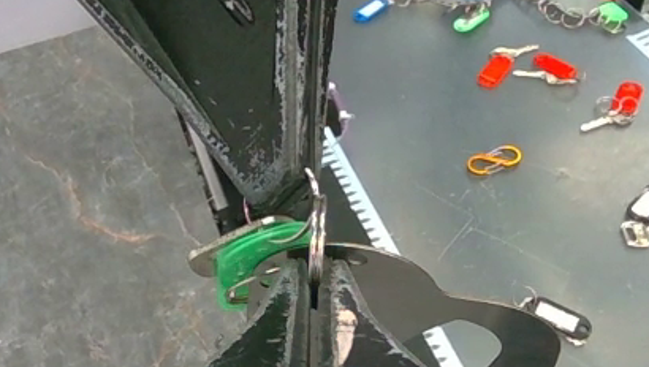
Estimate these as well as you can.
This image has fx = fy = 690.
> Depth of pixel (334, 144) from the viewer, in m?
The camera is 0.655 m from pixel (334, 144).
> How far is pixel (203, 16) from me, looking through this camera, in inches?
The camera is 5.7 in from pixel (203, 16).
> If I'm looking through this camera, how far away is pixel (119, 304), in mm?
I'd estimate 556 mm.
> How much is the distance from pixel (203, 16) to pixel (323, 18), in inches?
Around 1.0 in.
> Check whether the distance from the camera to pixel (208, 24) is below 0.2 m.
Yes.
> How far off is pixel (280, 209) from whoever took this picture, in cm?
The depth is 14.2 cm.
